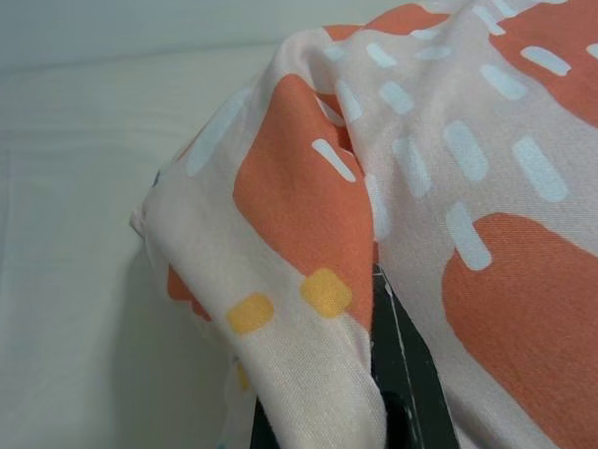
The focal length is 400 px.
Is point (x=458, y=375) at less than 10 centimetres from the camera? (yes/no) yes
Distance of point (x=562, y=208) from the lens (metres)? 0.091 metres
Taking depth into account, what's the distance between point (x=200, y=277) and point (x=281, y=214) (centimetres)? 2.3 centimetres
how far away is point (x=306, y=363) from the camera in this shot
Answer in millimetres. 68 millimetres
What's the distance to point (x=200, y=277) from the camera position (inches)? 3.6 inches
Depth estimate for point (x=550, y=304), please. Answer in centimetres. 8.2 centimetres
